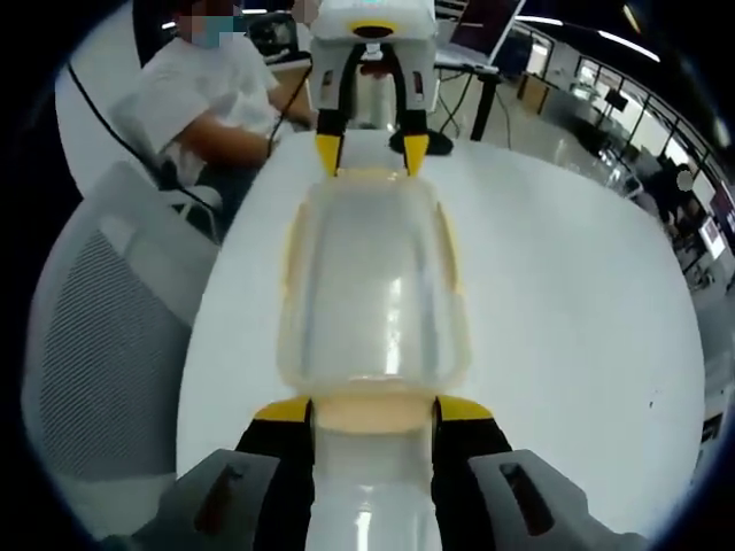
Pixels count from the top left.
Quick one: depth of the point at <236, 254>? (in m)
0.235
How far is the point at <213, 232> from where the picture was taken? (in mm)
490
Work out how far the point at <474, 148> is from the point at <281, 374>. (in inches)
17.6
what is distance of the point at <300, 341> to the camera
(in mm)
188
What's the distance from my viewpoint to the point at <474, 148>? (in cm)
36.0
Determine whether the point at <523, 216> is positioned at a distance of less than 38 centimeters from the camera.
Yes
